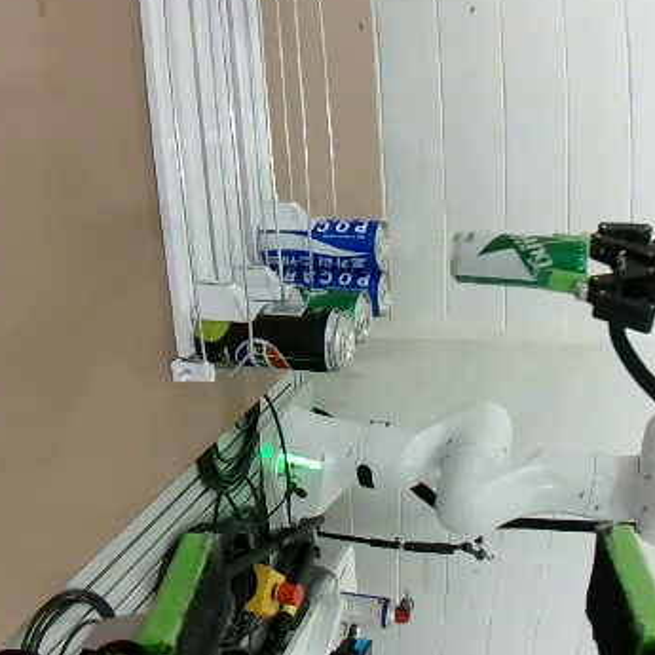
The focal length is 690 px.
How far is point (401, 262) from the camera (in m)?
2.190
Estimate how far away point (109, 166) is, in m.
0.495
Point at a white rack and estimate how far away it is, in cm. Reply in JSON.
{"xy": [215, 2], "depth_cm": 60.5}
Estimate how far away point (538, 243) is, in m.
0.615
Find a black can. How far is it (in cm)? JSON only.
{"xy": [295, 338], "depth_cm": 56.4}
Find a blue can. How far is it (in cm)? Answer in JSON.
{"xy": [344, 243], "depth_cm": 70.2}
